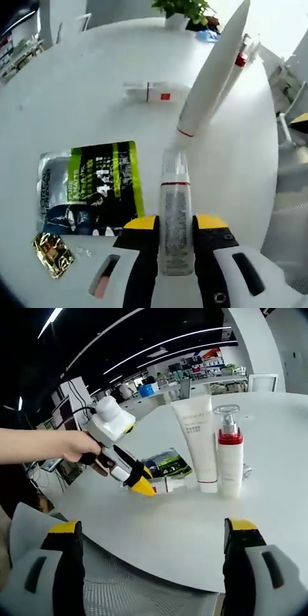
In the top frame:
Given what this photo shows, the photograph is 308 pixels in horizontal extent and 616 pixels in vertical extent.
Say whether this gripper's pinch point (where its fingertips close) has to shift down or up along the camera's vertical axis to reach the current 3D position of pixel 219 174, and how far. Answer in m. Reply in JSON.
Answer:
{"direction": "up", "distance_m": 0.026}

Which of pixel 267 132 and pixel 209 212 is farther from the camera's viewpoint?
pixel 267 132

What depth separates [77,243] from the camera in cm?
11.9

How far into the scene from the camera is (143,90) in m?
0.200

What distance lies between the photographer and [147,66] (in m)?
0.281

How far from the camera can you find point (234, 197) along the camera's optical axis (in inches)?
6.26

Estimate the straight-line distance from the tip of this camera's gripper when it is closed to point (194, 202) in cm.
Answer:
4.9

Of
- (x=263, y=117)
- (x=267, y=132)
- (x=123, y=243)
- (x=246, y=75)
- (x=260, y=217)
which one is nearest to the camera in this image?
(x=123, y=243)

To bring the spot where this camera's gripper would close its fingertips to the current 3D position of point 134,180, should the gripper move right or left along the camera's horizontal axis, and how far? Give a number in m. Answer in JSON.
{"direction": "left", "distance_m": 0.037}

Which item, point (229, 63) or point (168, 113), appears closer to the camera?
point (229, 63)

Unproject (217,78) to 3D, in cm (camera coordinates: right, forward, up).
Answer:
(4.6, 8.3, 5.8)

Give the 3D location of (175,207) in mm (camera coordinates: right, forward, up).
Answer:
(18, 109, -46)

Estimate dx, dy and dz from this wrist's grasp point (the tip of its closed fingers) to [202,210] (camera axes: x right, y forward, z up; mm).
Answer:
(47, 28, -17)

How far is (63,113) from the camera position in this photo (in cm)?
20.1

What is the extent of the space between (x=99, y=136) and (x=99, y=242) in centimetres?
14.1

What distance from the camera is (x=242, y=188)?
166mm

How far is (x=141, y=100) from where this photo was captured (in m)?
0.222

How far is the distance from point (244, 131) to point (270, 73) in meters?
2.072

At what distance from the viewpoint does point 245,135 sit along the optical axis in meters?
0.212

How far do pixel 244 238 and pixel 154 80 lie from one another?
1.066 feet

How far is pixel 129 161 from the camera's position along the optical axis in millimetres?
172

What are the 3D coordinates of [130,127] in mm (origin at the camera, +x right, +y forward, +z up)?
(-35, 195, 38)

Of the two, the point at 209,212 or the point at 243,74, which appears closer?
the point at 209,212

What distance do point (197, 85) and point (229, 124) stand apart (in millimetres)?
162

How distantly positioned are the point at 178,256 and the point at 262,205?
17.3 cm

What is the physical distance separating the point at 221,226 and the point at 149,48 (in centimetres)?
48.5

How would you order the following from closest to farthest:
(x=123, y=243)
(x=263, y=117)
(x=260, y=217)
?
(x=123, y=243) → (x=260, y=217) → (x=263, y=117)
